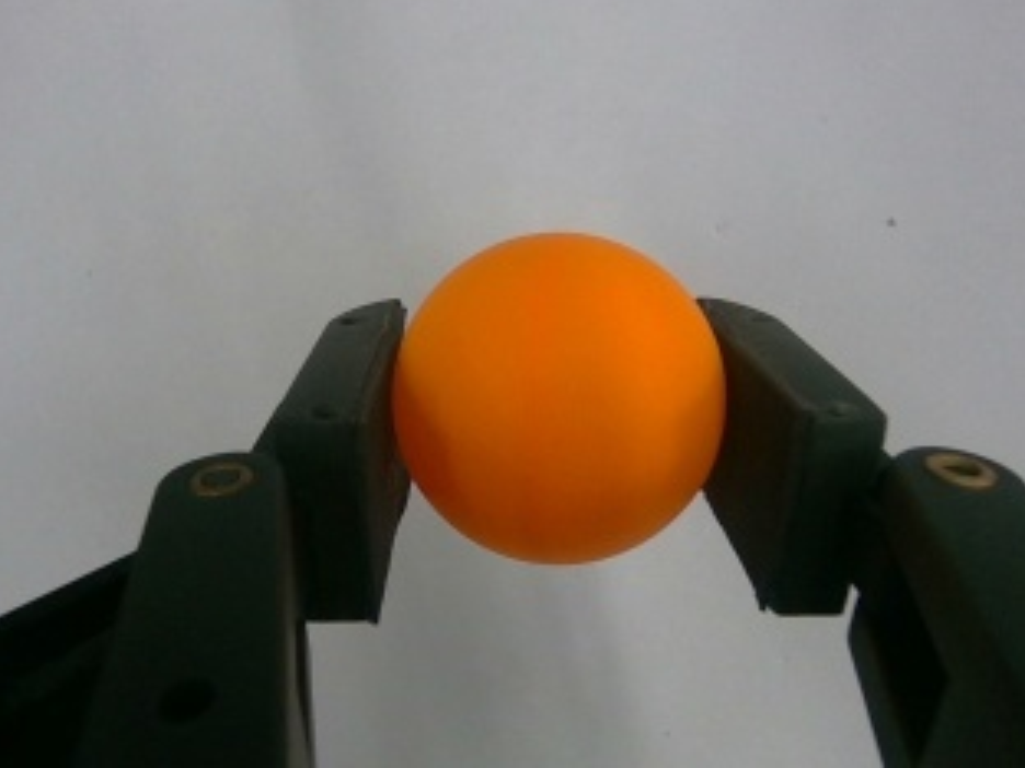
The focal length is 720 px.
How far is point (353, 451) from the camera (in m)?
0.077
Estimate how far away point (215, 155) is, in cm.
21.0
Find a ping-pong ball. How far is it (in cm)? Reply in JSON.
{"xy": [560, 385], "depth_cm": 8.4}
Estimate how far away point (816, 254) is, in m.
0.195
